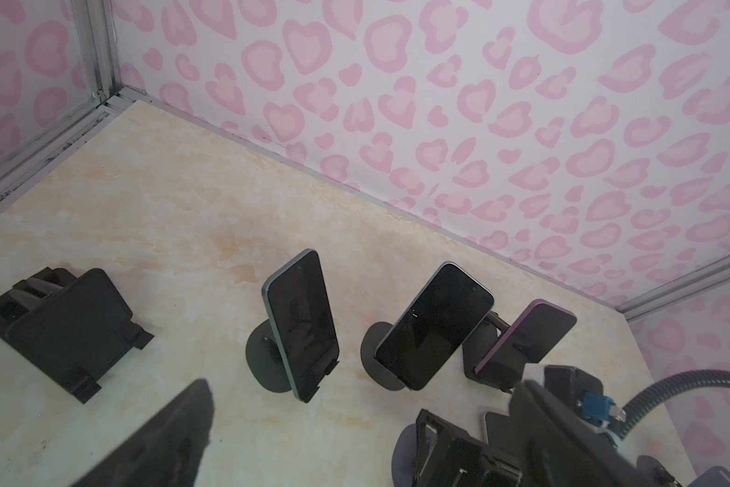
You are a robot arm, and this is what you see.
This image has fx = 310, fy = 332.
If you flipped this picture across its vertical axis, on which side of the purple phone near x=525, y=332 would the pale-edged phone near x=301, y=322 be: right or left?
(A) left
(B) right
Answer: (B)
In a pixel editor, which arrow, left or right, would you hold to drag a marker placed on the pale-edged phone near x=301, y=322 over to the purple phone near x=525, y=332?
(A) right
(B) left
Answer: (A)
